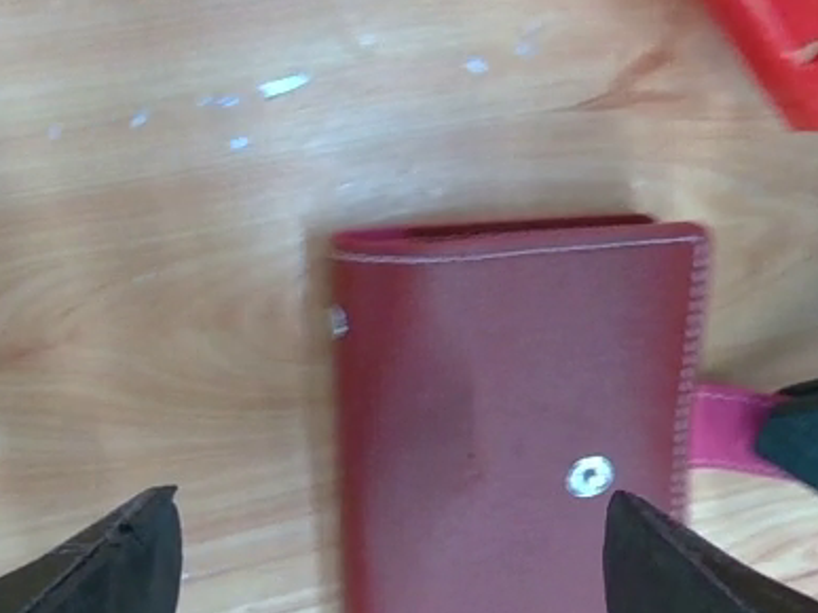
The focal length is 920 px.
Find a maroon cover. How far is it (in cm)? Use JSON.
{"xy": [516, 328], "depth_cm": 17.8}
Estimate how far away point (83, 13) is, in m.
0.15
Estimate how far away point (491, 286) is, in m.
0.17
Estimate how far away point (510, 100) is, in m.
0.18
